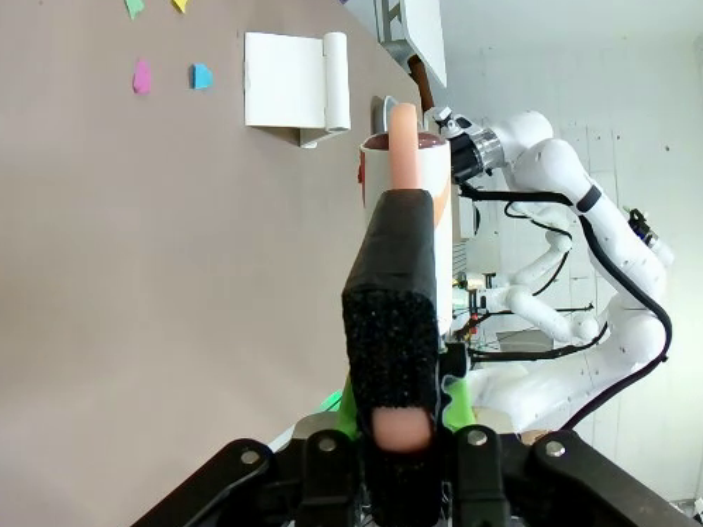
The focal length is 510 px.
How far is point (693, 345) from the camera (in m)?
3.393
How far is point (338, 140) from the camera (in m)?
0.755
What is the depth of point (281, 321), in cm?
55.8
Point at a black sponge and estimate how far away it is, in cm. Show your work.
Position in the image: (390, 285)
Edge pixels: (349, 362), (436, 358)
Apparent size = √((436 - 349)² + (362 - 358)²) = 87 px
Real size ≈ 1.7 cm
Depth = focal length × real size / apparent size = 510 × 1.7 / 87 = 10.0 cm
